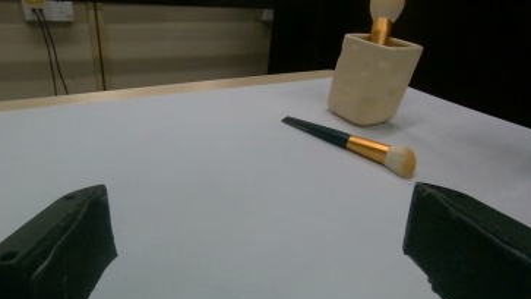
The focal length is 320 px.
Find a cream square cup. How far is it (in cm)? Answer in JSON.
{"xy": [373, 69], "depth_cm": 39.7}
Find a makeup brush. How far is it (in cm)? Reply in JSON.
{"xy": [395, 157], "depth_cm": 34.1}
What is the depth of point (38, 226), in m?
0.068
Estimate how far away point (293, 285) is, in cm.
21.1
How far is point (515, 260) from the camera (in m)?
0.060
